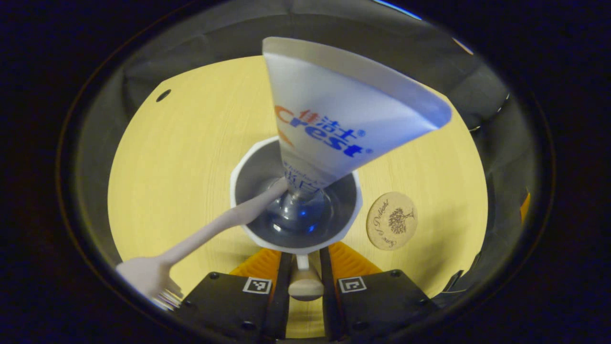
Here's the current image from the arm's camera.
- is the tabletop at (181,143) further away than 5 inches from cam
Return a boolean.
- True
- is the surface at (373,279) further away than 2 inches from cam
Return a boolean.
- True
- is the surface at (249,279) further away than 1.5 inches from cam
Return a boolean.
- True
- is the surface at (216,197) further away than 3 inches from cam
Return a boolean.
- True
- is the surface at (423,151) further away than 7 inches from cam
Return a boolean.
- True
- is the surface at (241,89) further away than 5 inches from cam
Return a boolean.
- True
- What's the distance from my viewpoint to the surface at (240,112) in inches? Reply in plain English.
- 7.9 inches, roughly.
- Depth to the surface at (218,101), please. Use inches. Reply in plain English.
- About 7.9 inches.
